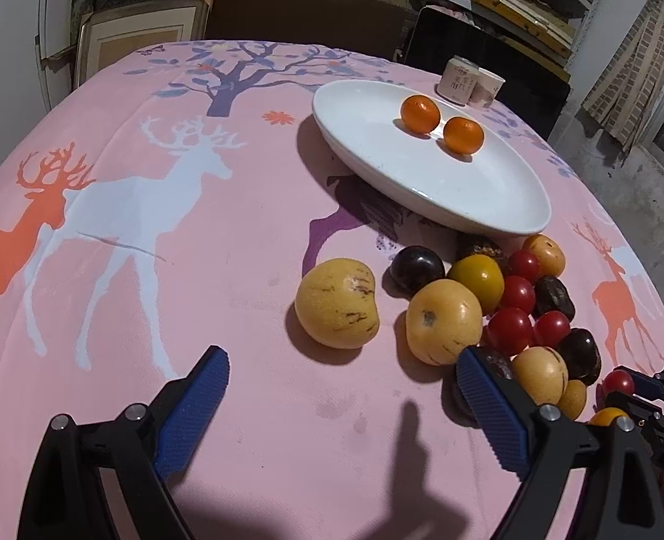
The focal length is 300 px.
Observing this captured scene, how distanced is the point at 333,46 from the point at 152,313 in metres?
1.344

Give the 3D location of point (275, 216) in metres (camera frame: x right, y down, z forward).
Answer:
(-0.036, -0.034, 0.189)

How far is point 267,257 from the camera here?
0.554ft

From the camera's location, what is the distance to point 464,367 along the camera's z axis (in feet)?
0.339

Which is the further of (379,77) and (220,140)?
(379,77)

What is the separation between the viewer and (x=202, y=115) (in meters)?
0.251

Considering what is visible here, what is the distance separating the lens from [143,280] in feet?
0.455

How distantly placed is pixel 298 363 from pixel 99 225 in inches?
5.91

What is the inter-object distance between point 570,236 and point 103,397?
442 millimetres

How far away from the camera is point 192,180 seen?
192 millimetres

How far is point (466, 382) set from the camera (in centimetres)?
10.1

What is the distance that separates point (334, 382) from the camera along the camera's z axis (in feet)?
0.443

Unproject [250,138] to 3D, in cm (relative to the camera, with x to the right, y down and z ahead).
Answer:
(-7.1, -11.3, 23.9)

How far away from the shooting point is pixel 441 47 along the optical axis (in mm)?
983

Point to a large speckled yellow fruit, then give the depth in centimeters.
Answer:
[338,302], 12.4 centimeters

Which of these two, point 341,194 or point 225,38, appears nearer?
point 341,194

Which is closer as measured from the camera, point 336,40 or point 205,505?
point 205,505

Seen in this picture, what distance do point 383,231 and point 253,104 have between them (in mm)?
207
